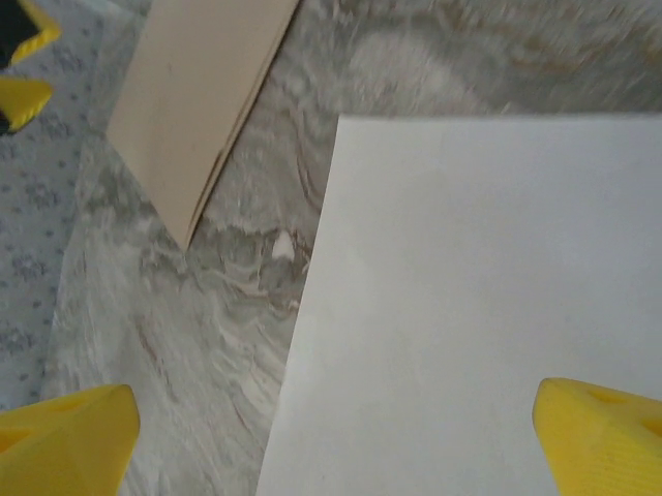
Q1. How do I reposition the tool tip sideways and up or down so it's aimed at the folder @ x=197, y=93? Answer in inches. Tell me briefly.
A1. 4.8 inches to the left and 1.7 inches up.

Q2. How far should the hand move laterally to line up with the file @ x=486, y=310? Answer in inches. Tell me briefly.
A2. Probably 2.3 inches to the right.

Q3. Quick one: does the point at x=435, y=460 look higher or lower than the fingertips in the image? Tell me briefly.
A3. The point at x=435, y=460 is lower in the image.

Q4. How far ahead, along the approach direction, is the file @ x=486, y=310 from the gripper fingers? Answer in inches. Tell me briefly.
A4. About 2.4 inches.

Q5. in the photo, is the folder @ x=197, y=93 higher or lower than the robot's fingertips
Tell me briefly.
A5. In the photo, the folder @ x=197, y=93 appears higher than the robot's fingertips.

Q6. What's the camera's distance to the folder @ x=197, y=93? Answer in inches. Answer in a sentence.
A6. It's roughly 14.3 inches from the lens.

